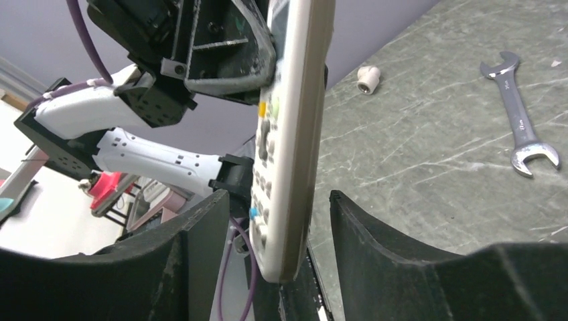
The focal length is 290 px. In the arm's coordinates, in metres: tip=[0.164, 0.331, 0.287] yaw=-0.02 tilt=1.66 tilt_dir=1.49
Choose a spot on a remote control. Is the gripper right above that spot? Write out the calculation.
Remote control: pixel (301, 18)
Where the gripper would land: (278, 195)
Gap right in the picture ≈ 0.056 m
Gap up in the picture ≈ 0.016 m
Picture right, in the arm's axes = (cos(yaw), sin(yaw)) = (cos(-0.02), sin(-0.02)) = (1.000, -0.020)
Picture up, in the arm's axes = (-sin(yaw), cos(yaw)) = (0.020, 1.000)
Move = gap right × picture right + gap up × picture up = 0.056 × (1.000, -0.020) + 0.016 × (0.020, 1.000) = (0.056, 0.015) m
Goal = tip + move = (0.164, 0.331) + (0.056, 0.015) = (0.220, 0.346) m
Distance to move = √(0.056² + 0.015²) = 0.058 m
Lined up (within 0.02 m)? 0.058 ≥ 0.02, so no
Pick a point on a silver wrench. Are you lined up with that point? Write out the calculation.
Silver wrench: pixel (531, 148)
Where the gripper would land: (278, 195)
Gap right in the picture ≈ 0.170 m
Gap up in the picture ≈ 0.162 m
Picture right, in the arm's axes = (cos(yaw), sin(yaw)) = (cos(-0.02), sin(-0.02)) = (1.000, -0.020)
Picture up, in the arm's axes = (-sin(yaw), cos(yaw)) = (0.020, 1.000)
Move = gap right × picture right + gap up × picture up = 0.170 × (1.000, -0.020) + 0.162 × (0.020, 1.000) = (0.173, 0.159) m
Goal = tip + move = (0.164, 0.331) + (0.173, 0.159) = (0.337, 0.490) m
Distance to move = √(0.173² + 0.159²) = 0.235 m
Lined up (within 0.02 m)? 0.235 ≥ 0.02, so no
